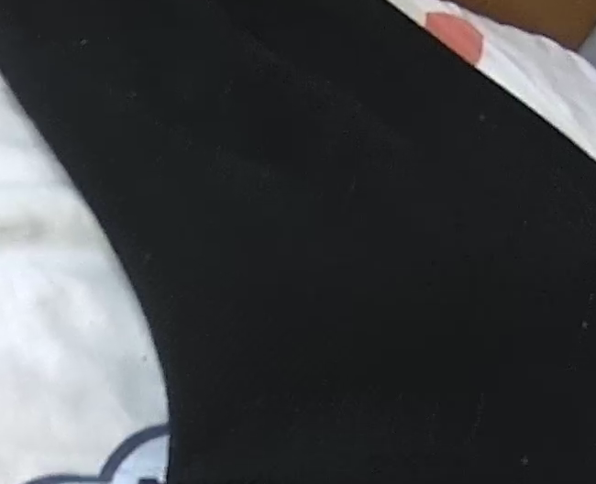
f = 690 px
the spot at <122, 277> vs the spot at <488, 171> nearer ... the spot at <122, 277>
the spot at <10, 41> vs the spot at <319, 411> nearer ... the spot at <319, 411>
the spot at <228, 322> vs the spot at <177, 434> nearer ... the spot at <177, 434>
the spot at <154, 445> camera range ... 17.5 cm
